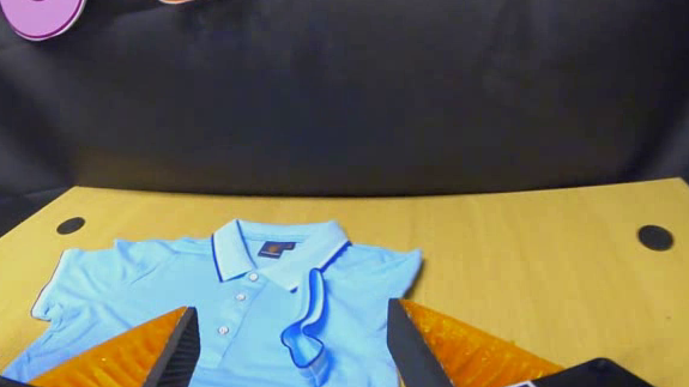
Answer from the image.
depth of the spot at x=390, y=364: 293 mm.
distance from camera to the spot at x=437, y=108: 454 mm.
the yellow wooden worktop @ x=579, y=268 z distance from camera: 362 mm.
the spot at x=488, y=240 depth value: 435 mm.
